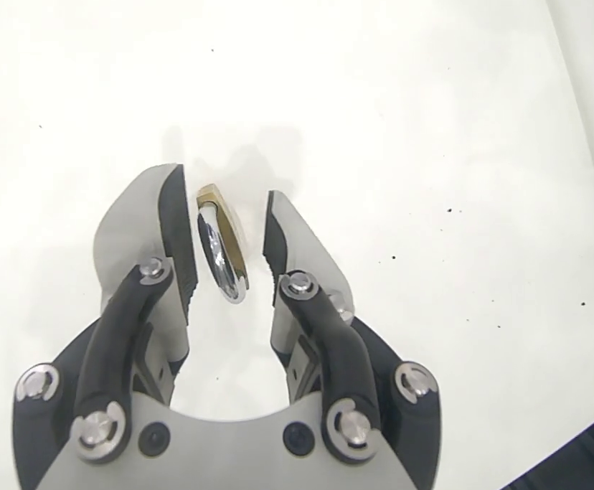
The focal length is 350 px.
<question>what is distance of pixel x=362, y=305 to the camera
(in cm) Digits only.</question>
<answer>20.5</answer>
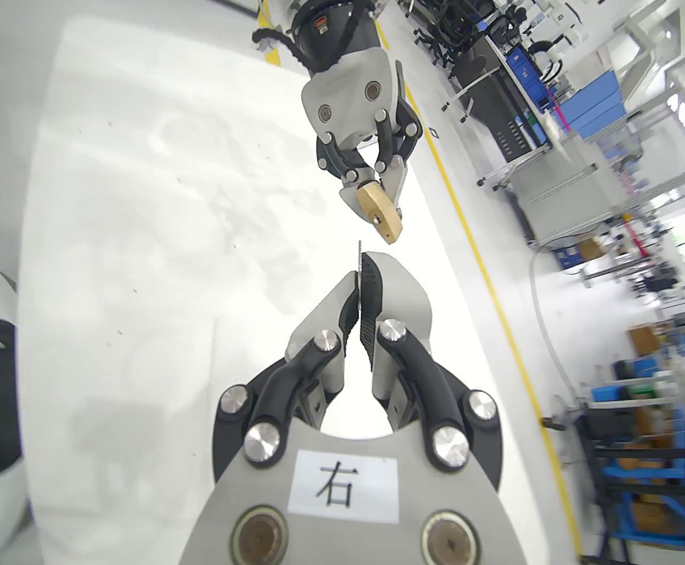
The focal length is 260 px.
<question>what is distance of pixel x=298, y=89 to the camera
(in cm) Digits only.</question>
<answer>47.4</answer>
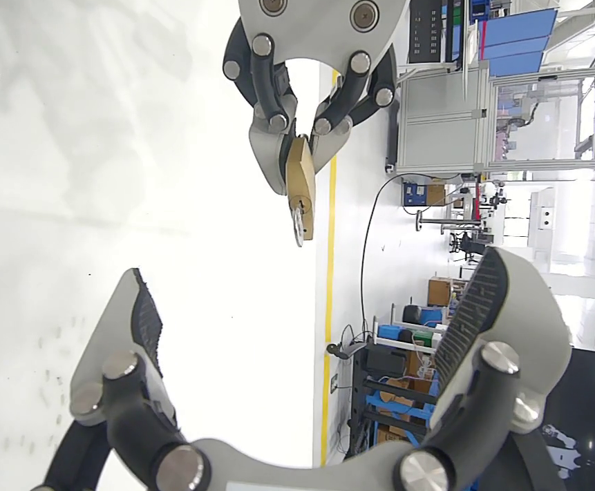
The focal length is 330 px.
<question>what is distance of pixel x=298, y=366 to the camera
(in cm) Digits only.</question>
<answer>51.2</answer>
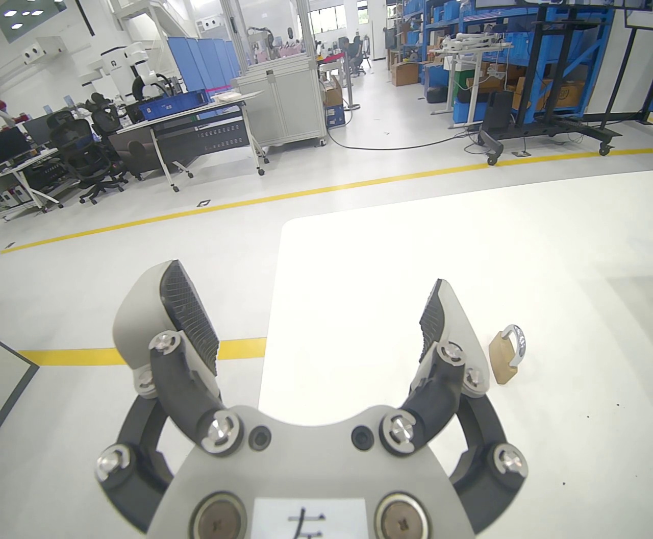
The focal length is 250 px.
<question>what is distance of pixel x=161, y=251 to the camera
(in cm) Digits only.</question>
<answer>194.2</answer>
